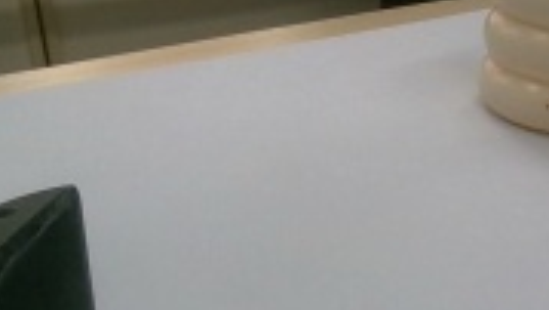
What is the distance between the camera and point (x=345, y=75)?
About 492 millimeters.
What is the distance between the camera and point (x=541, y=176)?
About 354 millimeters.
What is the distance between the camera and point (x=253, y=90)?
About 464 millimeters.
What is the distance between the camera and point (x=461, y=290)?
About 272 millimeters.
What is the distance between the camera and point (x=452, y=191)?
About 342 millimeters.
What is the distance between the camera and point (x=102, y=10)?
About 1605 millimeters.
